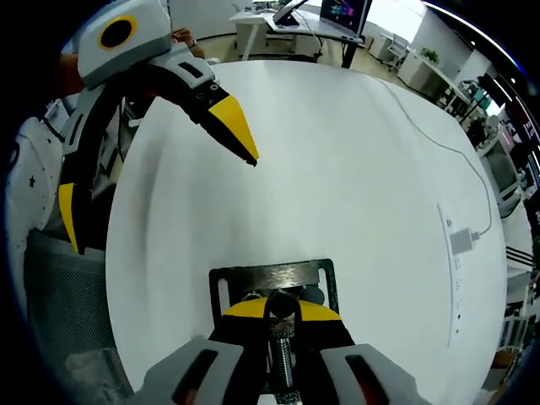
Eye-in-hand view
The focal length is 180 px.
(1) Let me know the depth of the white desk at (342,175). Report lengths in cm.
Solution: I'd estimate 23.8 centimetres.
